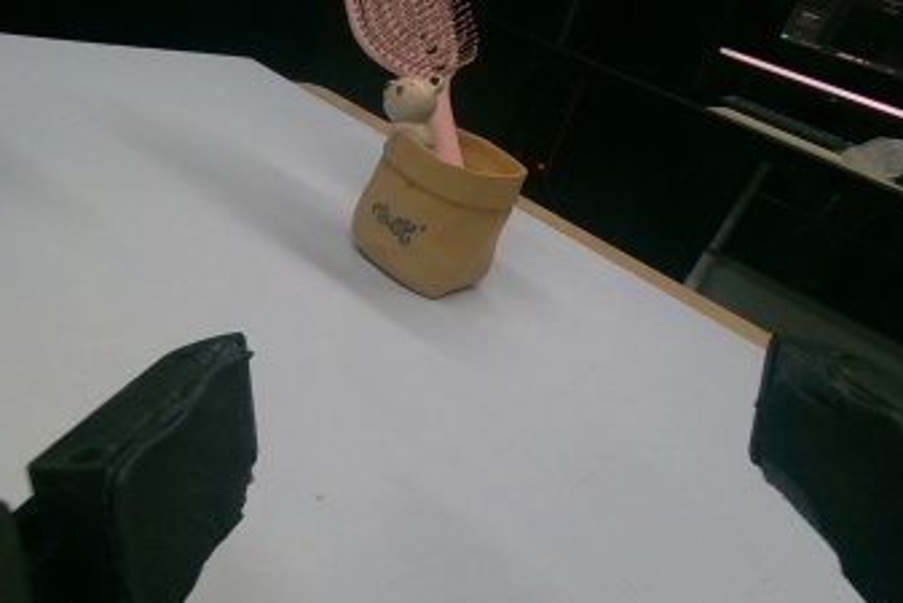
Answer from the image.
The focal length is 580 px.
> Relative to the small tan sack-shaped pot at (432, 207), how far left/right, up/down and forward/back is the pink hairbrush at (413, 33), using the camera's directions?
11 millimetres to the left, 101 millimetres up, 22 millimetres forward.
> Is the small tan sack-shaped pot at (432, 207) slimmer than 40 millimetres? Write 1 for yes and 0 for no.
0
